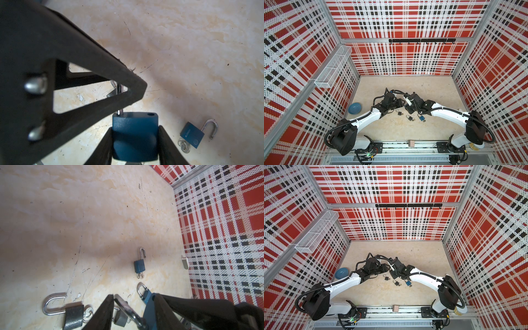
how far is it the counter @ x=200, y=57 to the spot at pixel x=211, y=66
Answer:
about 34mm
how far is it the spot at pixel x=202, y=39 to the spot at pixel x=133, y=122
Answer:
about 281mm
how far is it the spot at pixel x=212, y=87 to the spot at pixel x=144, y=107
Answer:
about 169mm
how far is it the spot at pixel x=187, y=70 to the spot at pixel x=123, y=107
Answer:
about 219mm
How far away from the viewer does the counter @ x=200, y=57 sit?
Answer:
about 237mm
